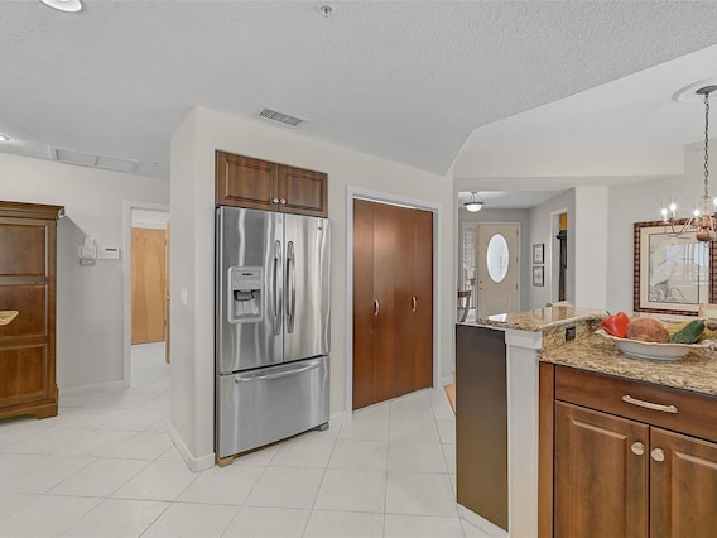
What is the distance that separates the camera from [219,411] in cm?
253

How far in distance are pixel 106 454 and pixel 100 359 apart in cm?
169

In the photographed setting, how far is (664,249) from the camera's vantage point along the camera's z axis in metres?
4.35

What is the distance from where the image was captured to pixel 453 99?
2310 mm

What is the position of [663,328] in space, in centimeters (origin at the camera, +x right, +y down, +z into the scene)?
(131, 26, 157)

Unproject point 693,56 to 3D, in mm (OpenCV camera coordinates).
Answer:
(2195, -1391, 2392)

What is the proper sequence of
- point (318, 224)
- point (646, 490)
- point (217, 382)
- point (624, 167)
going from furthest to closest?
point (624, 167), point (318, 224), point (217, 382), point (646, 490)

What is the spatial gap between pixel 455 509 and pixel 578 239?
412 centimetres

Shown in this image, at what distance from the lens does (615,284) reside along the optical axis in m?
4.80

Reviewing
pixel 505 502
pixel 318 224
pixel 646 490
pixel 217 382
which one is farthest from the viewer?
pixel 318 224

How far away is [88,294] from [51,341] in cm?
74

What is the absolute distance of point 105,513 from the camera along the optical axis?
2.06m

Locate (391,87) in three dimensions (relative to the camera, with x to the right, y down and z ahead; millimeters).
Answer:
(198, -1051, 2173)

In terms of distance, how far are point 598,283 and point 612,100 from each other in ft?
8.54

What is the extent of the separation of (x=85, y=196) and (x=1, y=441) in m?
2.31

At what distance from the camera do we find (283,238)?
9.10 feet

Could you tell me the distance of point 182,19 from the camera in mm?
1614

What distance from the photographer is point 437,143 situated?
3121mm

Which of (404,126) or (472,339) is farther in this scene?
(404,126)

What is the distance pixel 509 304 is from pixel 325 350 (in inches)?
229

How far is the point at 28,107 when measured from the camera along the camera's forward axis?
8.37ft

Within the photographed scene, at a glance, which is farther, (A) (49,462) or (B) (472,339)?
(A) (49,462)
